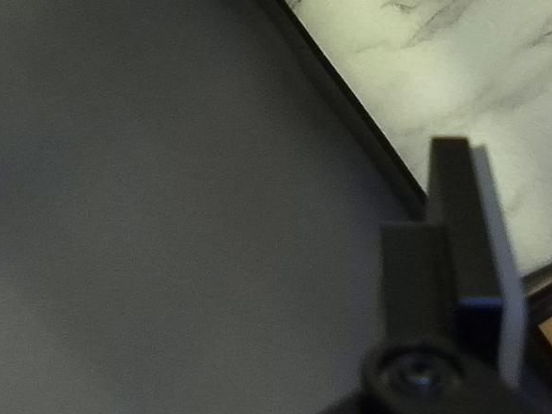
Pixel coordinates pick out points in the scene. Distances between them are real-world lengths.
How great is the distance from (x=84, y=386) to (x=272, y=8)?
31.1 cm

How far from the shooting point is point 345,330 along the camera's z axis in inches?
23.72

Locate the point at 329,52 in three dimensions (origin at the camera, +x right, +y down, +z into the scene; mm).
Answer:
(36, -103, 683)

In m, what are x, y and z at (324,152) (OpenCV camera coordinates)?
(0.032, -0.035, 0.668)

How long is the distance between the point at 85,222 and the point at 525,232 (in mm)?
315

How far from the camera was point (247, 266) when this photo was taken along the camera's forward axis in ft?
1.88

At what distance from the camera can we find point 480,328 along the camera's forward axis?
11.2 centimetres

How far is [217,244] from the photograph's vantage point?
564 mm

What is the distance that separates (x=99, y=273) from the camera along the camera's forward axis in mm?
502

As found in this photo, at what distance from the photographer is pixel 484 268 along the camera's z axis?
0.12m

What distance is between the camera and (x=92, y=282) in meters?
0.50

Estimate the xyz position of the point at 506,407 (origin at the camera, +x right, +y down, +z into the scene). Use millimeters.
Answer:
(23, 20, 100)

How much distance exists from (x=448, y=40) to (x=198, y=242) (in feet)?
0.71

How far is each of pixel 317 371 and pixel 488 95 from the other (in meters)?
0.21

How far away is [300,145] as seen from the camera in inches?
25.74

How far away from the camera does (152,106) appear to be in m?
0.58
